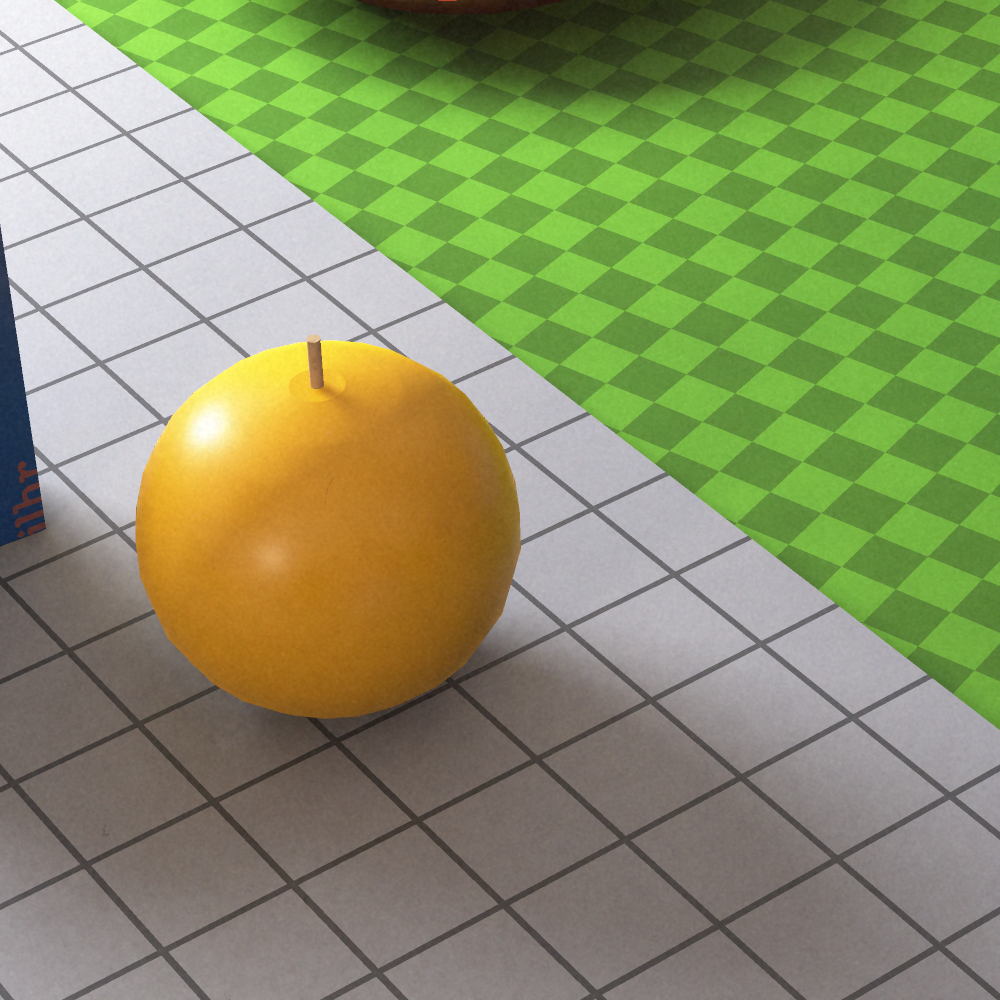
Of point <450, 450> and point <150, 426>, the one in front from the camera's view is point <450, 450>.
The distance of point <503, 426> from point <150, 426> is about 0.08 meters.
Comparing how far point <289, 606> and point <275, 240> are from the camera, the farther is point <275, 240>.
